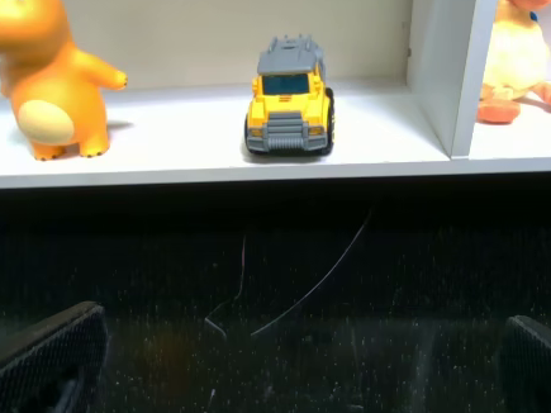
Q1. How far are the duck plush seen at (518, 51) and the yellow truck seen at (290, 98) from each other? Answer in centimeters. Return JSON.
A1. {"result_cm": 18.8}

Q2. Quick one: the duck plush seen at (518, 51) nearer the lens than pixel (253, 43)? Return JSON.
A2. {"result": true}

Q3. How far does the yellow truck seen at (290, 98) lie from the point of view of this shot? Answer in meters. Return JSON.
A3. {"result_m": 0.274}

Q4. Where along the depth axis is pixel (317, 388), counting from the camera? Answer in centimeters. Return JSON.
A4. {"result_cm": 24.8}

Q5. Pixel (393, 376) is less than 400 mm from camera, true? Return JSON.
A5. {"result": true}

